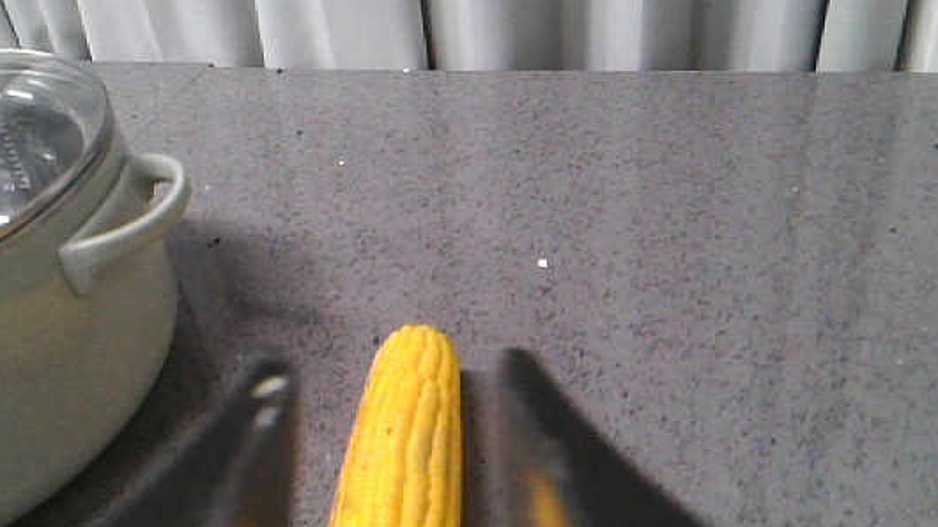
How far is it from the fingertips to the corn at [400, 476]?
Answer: Approx. 219 millimeters
